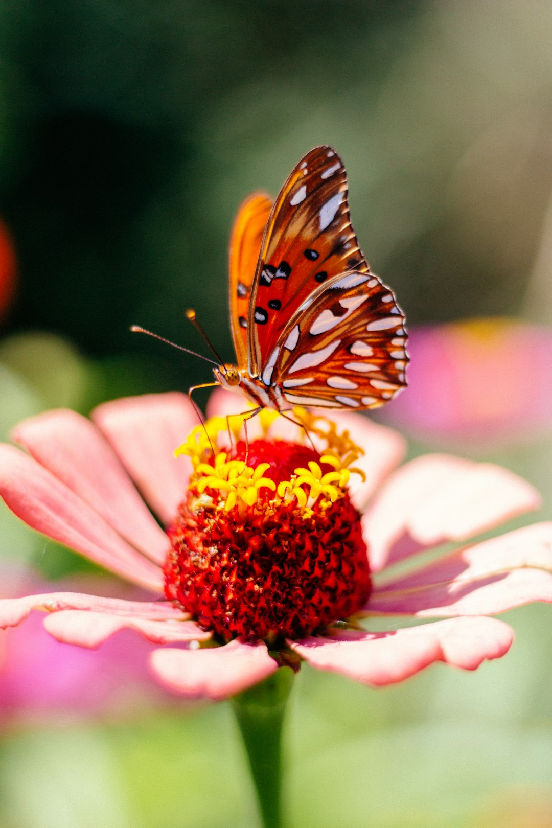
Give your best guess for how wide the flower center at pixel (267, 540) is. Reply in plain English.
Around 3.0 cm across.
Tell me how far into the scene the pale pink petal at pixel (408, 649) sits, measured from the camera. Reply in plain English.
The pale pink petal at pixel (408, 649) sits about 15.6 cm away.
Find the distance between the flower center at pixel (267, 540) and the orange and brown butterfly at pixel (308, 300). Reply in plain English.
Somewhere around 4.0 cm.
